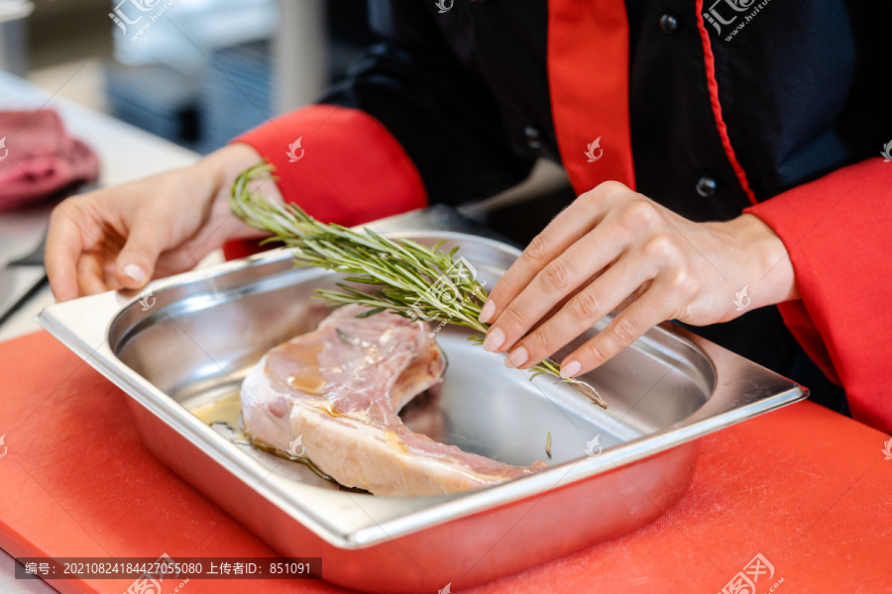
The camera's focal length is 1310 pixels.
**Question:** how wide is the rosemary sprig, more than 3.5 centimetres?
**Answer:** yep

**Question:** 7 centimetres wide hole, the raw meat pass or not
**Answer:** nope

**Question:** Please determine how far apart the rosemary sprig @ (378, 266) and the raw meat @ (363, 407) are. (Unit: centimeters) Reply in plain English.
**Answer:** Around 9.9 centimetres.

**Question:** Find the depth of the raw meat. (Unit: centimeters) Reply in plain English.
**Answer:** 76.5 centimetres or so.

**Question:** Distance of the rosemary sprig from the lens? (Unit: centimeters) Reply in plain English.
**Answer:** The rosemary sprig sits about 81.8 centimetres away.

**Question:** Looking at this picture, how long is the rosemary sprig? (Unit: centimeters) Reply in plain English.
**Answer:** It's 26.9 centimetres long.

